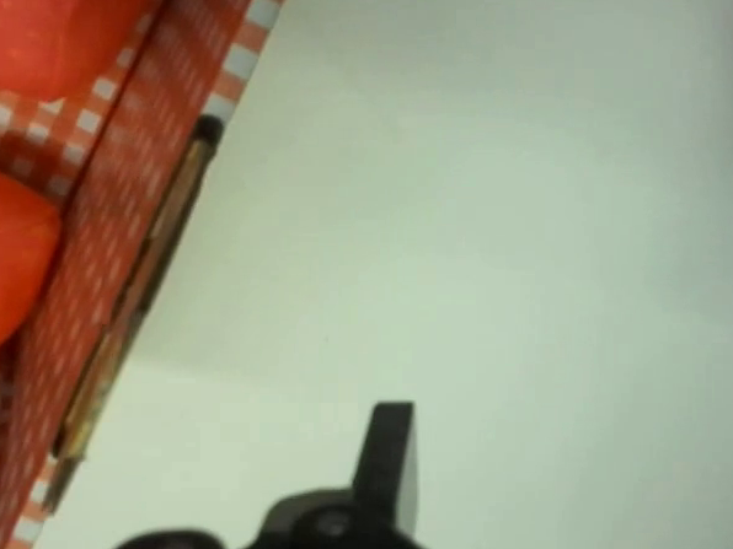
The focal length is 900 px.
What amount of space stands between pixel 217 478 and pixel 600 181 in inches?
6.37

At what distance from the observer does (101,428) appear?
0.305 metres

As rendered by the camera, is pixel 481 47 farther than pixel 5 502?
Yes

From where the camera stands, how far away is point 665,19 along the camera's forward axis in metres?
0.265

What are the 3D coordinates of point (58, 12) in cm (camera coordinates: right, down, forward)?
(-6.8, -5.8, 21.4)

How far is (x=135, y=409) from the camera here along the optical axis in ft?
0.993

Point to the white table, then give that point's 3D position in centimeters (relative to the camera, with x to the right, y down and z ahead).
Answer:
(499, 241), at (4.3, -1.1, 28.7)

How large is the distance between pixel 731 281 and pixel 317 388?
144 mm

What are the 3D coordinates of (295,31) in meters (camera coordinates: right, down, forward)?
(-0.019, -0.069, 0.265)

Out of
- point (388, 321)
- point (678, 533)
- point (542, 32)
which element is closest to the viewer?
point (542, 32)

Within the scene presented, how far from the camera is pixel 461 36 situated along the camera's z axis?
26.6cm

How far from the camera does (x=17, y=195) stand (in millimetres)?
251

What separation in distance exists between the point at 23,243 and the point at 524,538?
0.196m

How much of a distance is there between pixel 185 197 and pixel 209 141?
12 millimetres

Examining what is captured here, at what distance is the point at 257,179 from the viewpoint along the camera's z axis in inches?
10.95

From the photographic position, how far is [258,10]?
176 mm

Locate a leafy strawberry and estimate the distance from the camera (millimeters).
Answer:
[39,32], 218 millimeters

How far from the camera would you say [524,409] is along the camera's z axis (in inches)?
12.08

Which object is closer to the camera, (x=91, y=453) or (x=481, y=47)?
(x=481, y=47)
